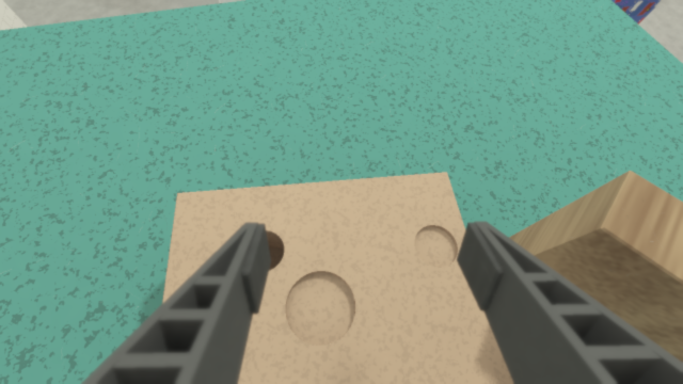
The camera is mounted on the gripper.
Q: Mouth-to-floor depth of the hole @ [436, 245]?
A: 3 millimeters
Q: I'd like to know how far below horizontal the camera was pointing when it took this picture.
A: 63 degrees
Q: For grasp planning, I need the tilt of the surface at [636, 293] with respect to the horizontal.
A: 90 degrees
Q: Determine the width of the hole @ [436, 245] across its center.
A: 25 millimeters
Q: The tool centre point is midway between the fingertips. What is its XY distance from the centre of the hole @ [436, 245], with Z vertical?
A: 55 millimeters
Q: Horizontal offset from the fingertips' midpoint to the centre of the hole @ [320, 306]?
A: 18 millimeters
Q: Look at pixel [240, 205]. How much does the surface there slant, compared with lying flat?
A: 0 degrees
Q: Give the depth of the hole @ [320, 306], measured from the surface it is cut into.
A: 4 millimeters
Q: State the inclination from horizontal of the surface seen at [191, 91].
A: 0 degrees
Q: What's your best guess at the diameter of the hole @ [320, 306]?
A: 36 millimeters
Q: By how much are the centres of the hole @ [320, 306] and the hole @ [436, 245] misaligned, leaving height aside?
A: 73 millimeters
